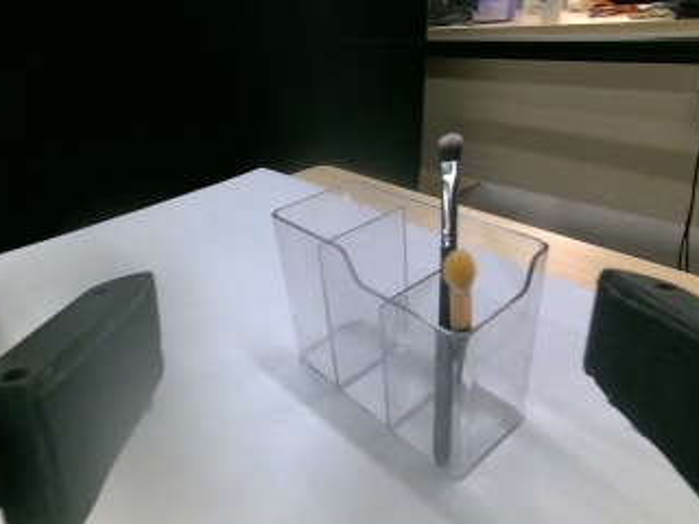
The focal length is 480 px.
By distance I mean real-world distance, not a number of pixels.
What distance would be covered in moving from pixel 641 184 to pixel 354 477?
4.483 feet

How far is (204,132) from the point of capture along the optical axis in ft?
3.381

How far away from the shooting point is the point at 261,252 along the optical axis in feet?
1.415

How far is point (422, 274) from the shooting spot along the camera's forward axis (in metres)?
0.267

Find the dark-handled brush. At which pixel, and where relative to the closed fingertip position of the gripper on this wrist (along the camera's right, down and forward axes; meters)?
(448, 230), offset (0.041, -0.021, 0.106)

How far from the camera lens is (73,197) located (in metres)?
0.894

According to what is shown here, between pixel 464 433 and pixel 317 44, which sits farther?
pixel 317 44

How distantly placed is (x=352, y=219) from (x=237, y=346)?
0.386 ft

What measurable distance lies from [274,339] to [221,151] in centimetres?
83.5

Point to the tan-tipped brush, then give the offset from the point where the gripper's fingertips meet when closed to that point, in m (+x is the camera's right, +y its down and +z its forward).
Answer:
(459,287), offset (0.027, 0.001, 0.025)

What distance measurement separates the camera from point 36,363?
0.172ft

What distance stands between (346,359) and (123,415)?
0.608 ft

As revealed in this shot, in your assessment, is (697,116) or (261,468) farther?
(697,116)

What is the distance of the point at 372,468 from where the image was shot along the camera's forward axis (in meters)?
0.227

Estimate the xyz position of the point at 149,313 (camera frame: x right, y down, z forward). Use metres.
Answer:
(-0.033, 0.008, 0.076)

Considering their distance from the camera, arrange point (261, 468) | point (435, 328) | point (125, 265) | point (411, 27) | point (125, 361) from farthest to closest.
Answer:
point (411, 27)
point (125, 265)
point (261, 468)
point (435, 328)
point (125, 361)

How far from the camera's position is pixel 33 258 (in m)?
0.461

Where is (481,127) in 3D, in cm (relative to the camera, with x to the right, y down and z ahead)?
(43.5, -44.5, 158.4)

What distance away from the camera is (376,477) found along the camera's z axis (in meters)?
0.223
